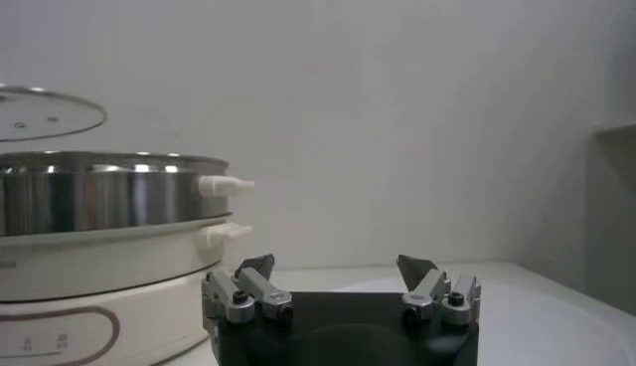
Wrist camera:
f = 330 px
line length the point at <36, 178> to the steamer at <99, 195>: 5 cm
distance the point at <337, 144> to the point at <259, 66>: 25 cm
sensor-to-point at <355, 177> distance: 74 cm
